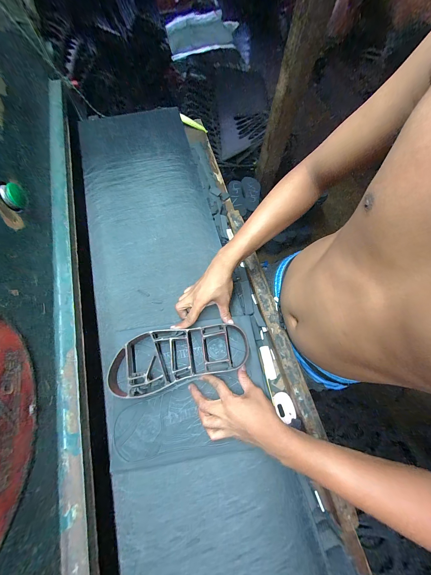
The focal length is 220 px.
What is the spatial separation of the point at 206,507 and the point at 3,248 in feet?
1.681

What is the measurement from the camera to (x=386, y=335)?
0.238 metres

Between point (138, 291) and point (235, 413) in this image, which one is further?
point (138, 291)

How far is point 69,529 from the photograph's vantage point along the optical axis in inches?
10.62

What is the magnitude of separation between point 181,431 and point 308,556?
0.911ft

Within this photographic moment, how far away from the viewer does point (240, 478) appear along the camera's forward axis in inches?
14.83

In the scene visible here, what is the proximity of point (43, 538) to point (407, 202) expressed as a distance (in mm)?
522

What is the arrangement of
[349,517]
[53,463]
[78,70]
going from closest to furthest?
[53,463] → [349,517] → [78,70]

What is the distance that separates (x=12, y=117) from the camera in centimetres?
37.2

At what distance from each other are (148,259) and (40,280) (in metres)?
0.215

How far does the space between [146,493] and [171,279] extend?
1.280ft

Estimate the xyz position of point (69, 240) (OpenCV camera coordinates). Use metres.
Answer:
(-0.287, -0.093, 0.423)

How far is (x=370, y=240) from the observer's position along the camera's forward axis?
242 mm

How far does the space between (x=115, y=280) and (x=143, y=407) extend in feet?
0.894

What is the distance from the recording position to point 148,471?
0.371 metres

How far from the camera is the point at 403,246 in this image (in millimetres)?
208

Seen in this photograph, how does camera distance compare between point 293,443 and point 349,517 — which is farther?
point 349,517

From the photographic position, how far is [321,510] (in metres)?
0.409

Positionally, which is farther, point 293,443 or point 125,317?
point 125,317

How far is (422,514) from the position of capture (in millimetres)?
247

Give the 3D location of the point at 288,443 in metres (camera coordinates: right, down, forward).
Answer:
(0.110, 0.235, 0.324)

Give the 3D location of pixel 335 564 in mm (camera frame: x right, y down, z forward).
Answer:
(204, 472, 367)

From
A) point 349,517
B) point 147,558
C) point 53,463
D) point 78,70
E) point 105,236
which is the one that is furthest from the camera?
point 78,70
